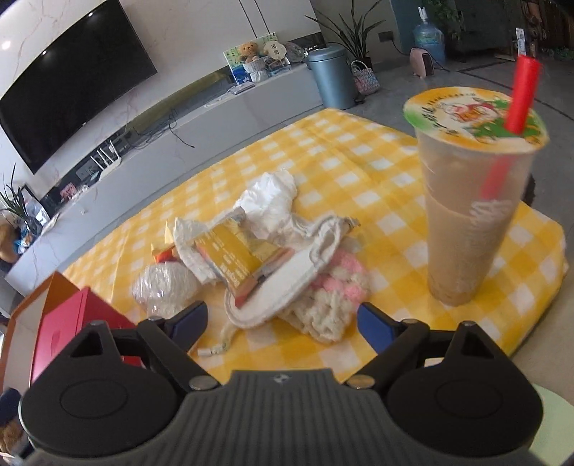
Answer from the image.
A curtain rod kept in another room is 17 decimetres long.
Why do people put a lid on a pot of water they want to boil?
A lid keeps the heat in, so the water boils sooner.
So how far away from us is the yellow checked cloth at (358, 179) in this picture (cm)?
Its depth is about 34.6 centimetres.
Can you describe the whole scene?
A table with a yellow and white checked covering holds a pile of crumpled, mostly pale items, with a yellow item on top and a tall sealed drink nearby. Two black gripper fingers reach in from the bottom of the view. Behind the table are a long pale cabinet, a dark screen on the wall and some plants.
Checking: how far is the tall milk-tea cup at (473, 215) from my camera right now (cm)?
I'd say 11.7 centimetres.
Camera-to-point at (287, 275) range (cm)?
That's 24.1 centimetres.
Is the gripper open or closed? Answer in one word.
Open
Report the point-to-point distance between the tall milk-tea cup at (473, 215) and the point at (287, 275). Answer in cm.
It's about 16.5 centimetres.
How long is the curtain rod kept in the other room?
The curtain rod is 17 decimetres long.
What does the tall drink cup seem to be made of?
Clear plastic
